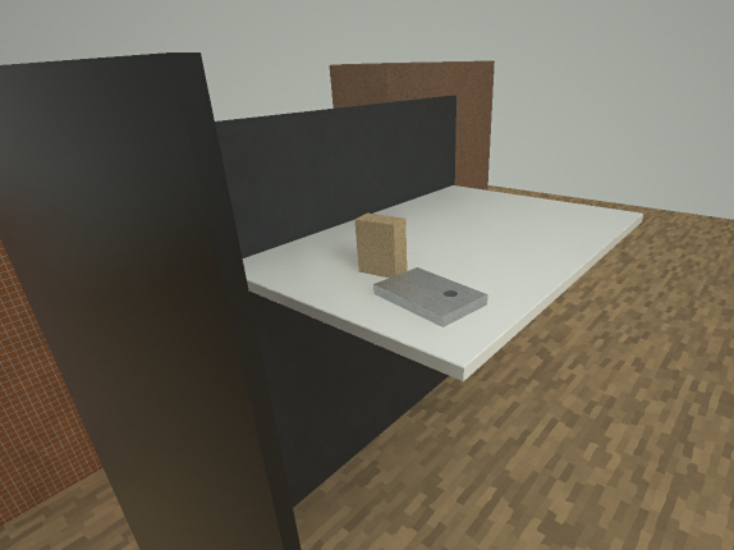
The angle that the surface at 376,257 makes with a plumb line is 0°.
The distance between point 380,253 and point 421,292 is 16 cm.
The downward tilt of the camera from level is 23°.
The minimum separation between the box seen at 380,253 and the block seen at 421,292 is 2 cm.
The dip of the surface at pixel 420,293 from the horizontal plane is 0°.
